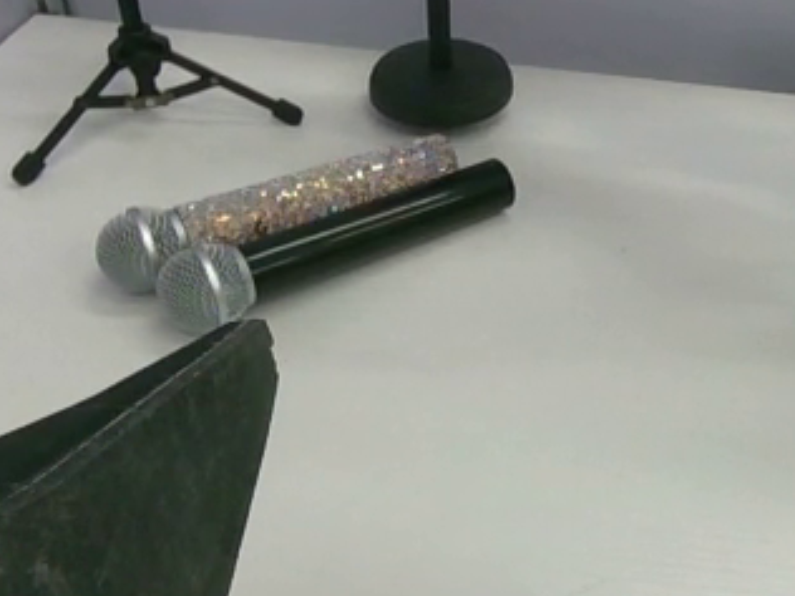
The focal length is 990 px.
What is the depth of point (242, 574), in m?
0.446
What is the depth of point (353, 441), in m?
0.508
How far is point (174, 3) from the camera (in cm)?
89.1
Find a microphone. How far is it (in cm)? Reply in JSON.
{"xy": [210, 282], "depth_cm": 53.6}
